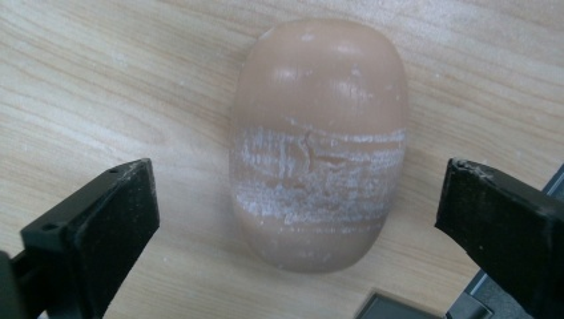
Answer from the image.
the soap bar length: 8.2 centimetres
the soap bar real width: 5.4 centimetres
